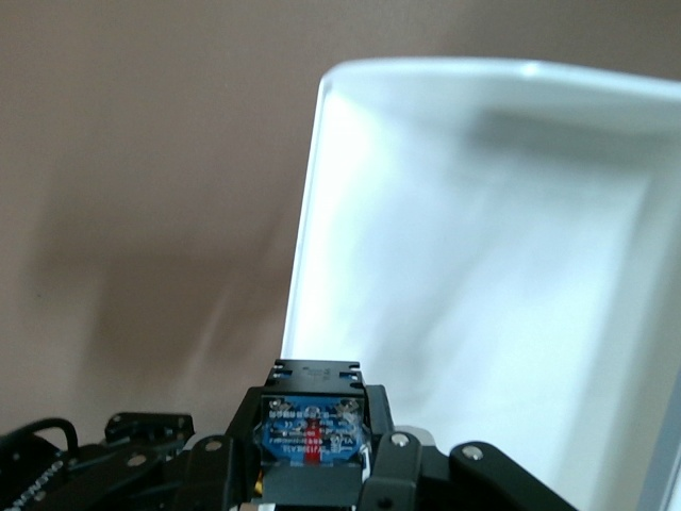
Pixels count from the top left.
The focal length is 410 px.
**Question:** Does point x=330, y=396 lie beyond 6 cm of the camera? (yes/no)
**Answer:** Yes.

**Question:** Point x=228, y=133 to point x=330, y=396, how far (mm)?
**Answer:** 343

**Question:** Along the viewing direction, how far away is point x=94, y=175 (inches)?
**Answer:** 16.7

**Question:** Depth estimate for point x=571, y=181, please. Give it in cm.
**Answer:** 20.5

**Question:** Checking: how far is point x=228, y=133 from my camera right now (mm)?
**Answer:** 410

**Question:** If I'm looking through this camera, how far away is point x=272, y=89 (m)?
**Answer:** 0.401

